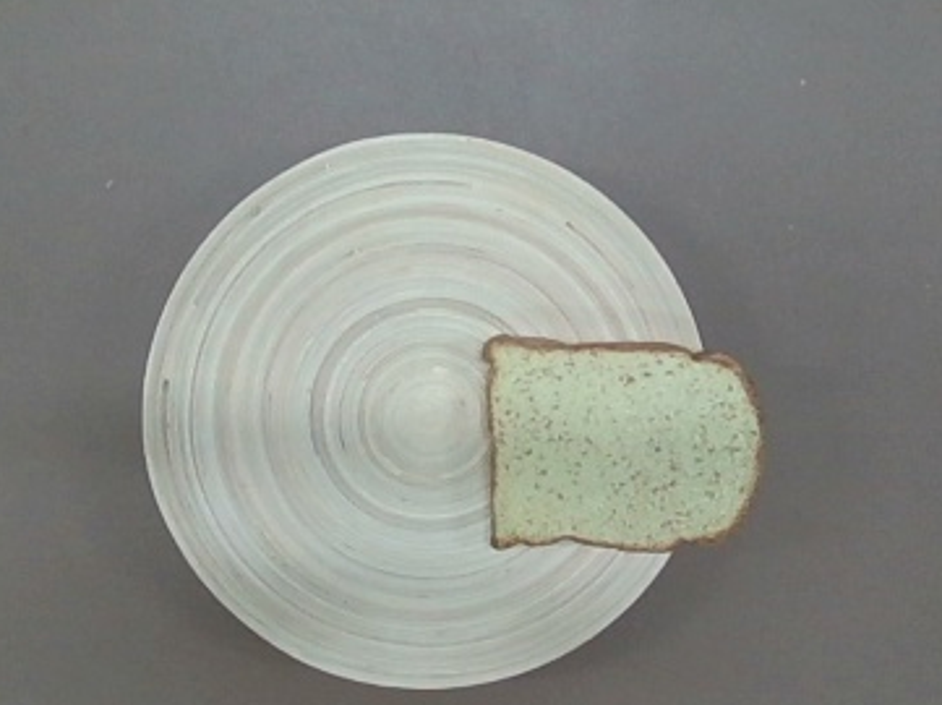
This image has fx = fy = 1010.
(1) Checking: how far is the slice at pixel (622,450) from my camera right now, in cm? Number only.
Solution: 52.7
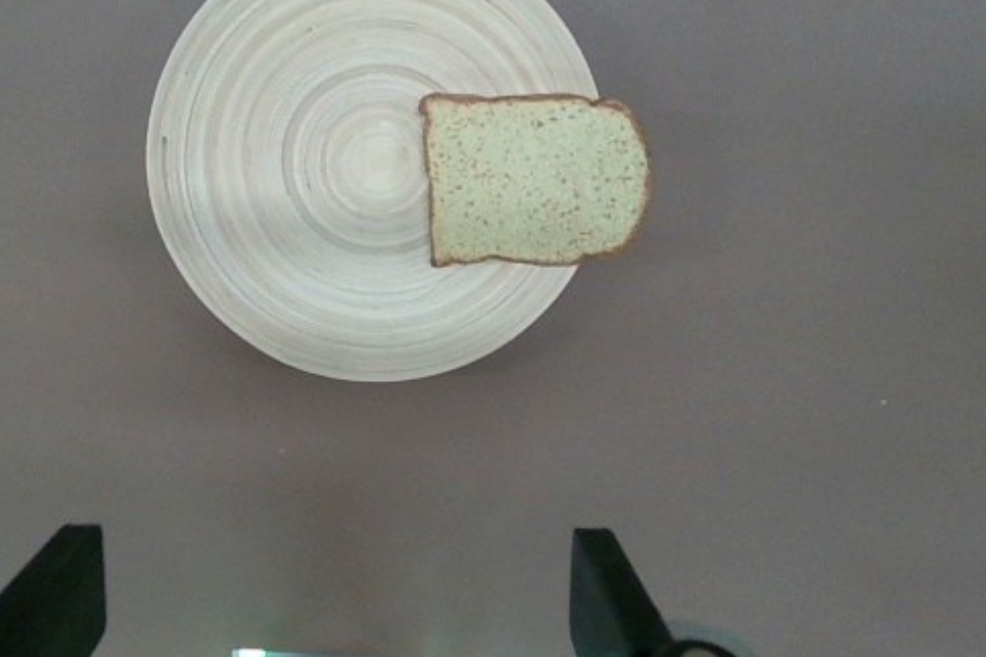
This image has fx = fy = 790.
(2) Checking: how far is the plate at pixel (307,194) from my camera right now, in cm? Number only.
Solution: 54.8
